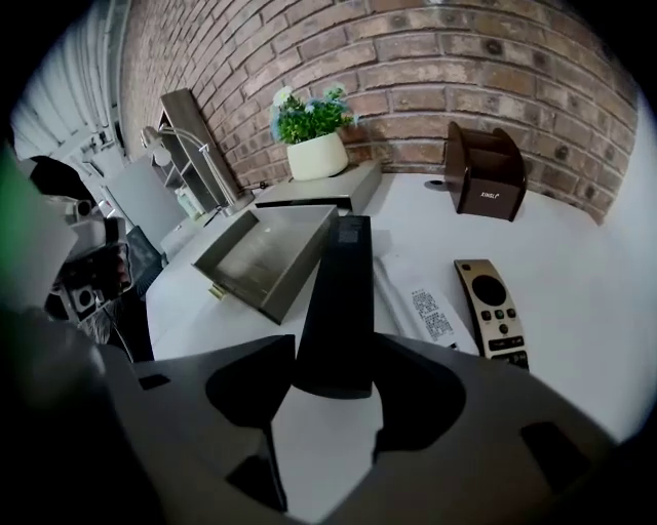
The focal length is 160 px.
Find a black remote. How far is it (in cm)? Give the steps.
Location: (340, 288)
Endpoints: (309, 305), (372, 308)
Size in pixels = √((372 − 309)² + (308 − 305)²) = 63 px
True size ≈ 4.3 cm
Depth = focal length × true size / size in pixels = 160 × 4.3 / 63 = 10.9 cm
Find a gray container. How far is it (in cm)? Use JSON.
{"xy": [262, 260], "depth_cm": 24.2}
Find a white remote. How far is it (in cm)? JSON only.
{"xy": [422, 303], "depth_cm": 11.8}
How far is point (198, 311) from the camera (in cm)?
20.7
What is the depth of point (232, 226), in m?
0.30
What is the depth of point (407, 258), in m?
0.17
